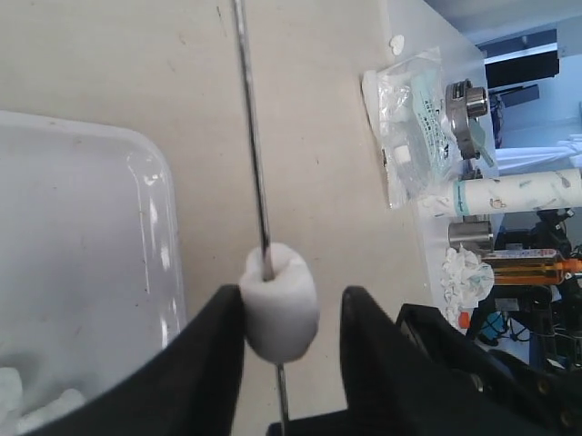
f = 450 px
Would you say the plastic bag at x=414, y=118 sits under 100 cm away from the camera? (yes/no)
yes

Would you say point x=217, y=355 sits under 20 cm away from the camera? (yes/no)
yes

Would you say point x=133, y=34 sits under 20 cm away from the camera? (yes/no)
no

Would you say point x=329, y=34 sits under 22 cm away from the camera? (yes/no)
no

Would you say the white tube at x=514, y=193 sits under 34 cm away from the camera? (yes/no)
no

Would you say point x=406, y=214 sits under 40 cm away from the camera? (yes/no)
no

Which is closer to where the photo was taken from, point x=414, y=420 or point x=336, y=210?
point x=414, y=420

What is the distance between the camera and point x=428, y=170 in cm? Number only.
71.8

